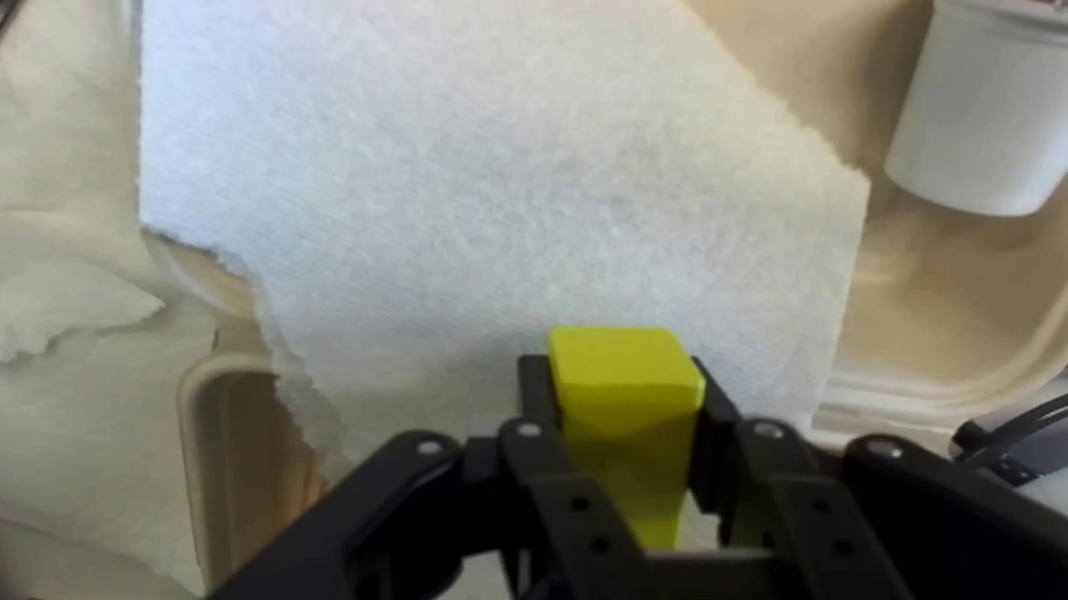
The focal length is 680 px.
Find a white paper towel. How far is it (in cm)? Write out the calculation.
Position in the image: (515, 184)
Endpoints: (156, 235), (860, 235)
Size in the image = 860 − 156 = 704 px
True size ≈ 17.8 cm
Depth = focal length × true size / size in the image = 680 × 17.8 / 704 = 17.2 cm
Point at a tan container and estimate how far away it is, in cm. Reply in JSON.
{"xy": [930, 331], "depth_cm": 19.5}
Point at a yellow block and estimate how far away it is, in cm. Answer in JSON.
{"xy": [625, 414], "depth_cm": 14.2}
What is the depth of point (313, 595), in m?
0.09
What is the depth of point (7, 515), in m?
0.26
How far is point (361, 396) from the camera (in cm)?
18.5
